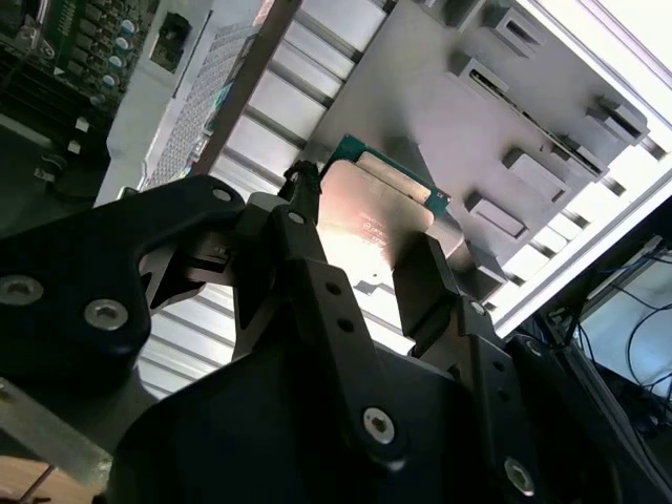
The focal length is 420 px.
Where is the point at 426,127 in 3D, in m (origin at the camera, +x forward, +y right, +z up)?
(0.329, 0.073, 0.096)

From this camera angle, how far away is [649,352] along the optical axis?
1.43m

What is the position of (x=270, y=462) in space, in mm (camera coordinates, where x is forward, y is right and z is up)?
(60, -9, -31)

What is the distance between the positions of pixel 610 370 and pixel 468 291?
144.7cm

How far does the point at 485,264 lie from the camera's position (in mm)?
361

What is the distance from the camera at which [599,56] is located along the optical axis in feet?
0.99

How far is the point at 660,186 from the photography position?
14.13 inches

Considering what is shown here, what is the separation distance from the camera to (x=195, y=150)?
312mm

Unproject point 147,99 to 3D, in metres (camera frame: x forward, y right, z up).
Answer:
(0.161, -0.073, 0.058)

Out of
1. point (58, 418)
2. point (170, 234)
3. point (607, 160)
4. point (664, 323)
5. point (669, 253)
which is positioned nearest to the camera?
point (58, 418)

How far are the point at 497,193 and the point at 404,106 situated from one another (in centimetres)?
11.2

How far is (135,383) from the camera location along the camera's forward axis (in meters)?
0.07

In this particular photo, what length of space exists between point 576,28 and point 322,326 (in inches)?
12.79

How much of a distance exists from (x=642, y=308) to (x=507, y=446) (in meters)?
1.57

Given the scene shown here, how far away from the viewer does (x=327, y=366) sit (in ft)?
0.23

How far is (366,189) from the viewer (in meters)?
0.14

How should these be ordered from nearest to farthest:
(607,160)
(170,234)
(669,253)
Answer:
(170,234) < (607,160) < (669,253)

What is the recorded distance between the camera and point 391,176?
0.14 metres

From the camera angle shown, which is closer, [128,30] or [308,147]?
[128,30]

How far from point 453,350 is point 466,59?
0.25m

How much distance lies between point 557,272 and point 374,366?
15.57 inches

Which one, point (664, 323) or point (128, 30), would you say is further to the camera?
point (664, 323)

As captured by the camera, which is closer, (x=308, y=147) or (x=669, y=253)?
(x=308, y=147)
